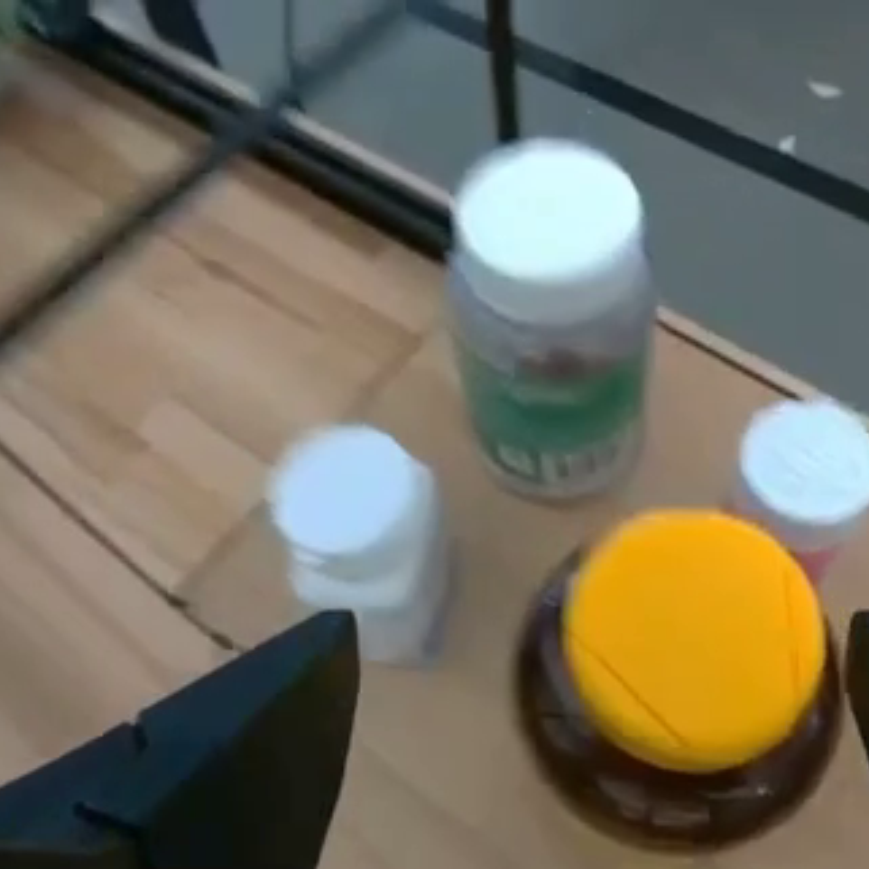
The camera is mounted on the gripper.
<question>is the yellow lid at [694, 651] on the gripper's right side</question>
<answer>Yes.</answer>
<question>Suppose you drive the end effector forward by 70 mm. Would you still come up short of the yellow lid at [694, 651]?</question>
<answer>No.</answer>
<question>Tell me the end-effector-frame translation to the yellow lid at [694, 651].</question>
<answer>18 mm to the right; 24 mm down; 38 mm forward.</answer>
